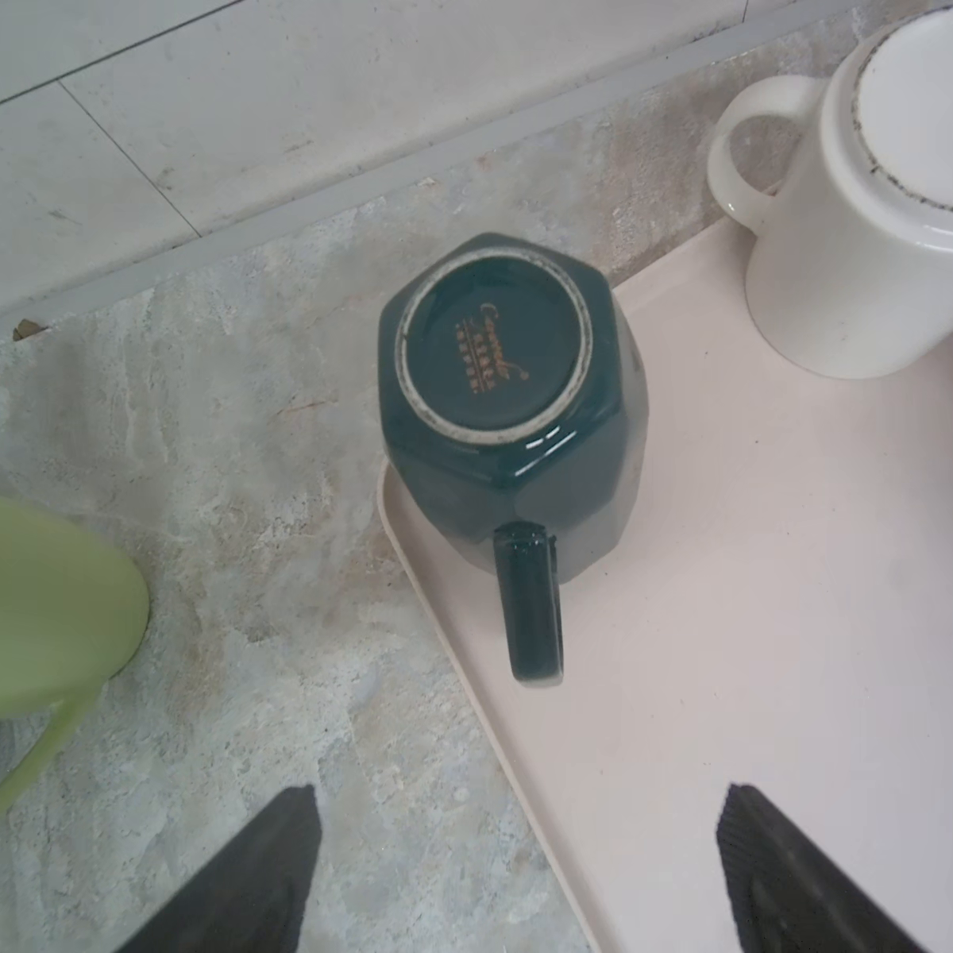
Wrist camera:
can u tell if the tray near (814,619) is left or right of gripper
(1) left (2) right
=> 2
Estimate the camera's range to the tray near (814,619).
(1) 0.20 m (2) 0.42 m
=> 1
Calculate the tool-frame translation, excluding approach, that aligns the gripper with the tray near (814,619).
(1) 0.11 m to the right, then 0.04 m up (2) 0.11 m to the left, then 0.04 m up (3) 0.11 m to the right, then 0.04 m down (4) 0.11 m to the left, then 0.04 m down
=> 3
